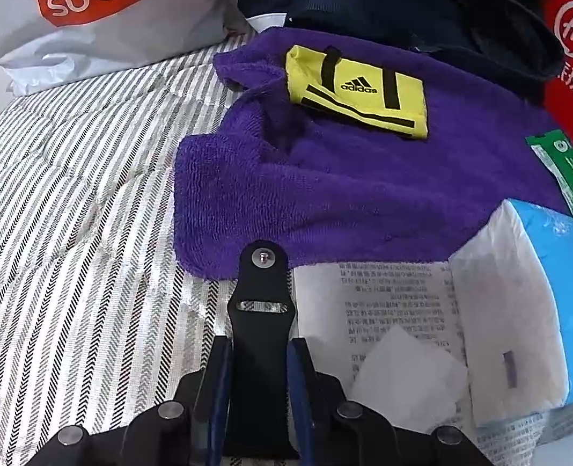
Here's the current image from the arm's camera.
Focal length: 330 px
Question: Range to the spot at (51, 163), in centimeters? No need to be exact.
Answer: 18 cm

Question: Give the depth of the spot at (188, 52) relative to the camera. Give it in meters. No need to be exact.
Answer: 0.29 m

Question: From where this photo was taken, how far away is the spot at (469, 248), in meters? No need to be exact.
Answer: 0.15 m

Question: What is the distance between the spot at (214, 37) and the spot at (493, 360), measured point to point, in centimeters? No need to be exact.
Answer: 36 cm

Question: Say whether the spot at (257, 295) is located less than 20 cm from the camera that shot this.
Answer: yes

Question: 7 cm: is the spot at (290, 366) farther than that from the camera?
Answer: yes

